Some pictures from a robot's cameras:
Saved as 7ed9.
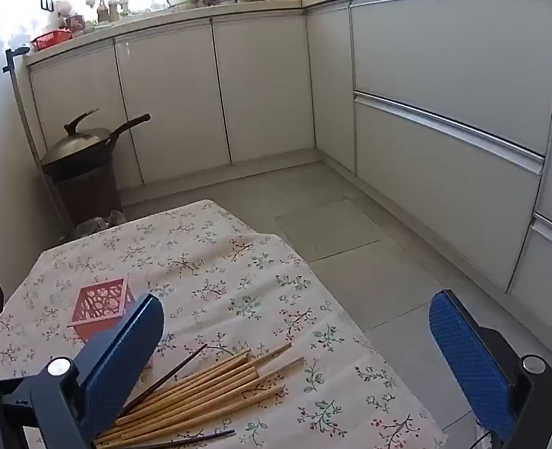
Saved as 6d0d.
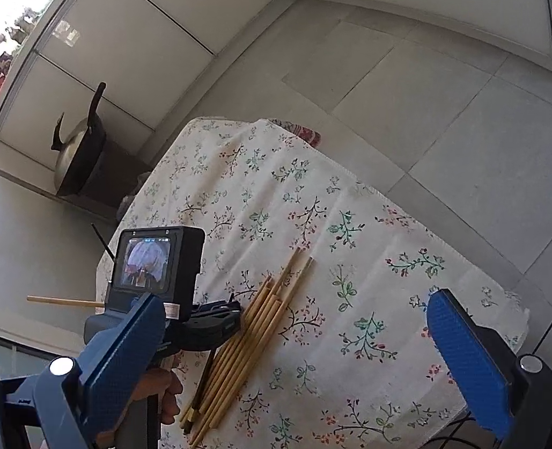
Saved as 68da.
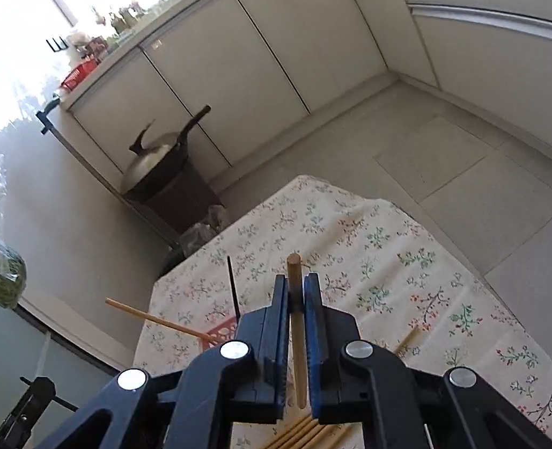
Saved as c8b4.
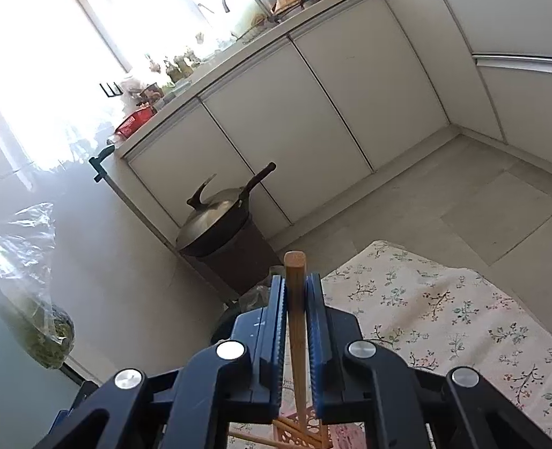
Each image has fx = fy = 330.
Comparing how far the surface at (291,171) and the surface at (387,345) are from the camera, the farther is the surface at (291,171).
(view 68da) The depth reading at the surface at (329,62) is 1.22 m.
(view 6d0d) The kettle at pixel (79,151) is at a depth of 0.93 m.
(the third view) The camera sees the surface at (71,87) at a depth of 1.11 m.
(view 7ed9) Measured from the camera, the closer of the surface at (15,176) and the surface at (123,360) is the surface at (123,360).
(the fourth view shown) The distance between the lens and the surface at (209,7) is 1.54 m.
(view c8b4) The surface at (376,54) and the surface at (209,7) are 1.05 m apart.
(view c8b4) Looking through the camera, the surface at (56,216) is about 0.75 m away.
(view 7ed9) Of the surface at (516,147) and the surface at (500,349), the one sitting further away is the surface at (516,147).
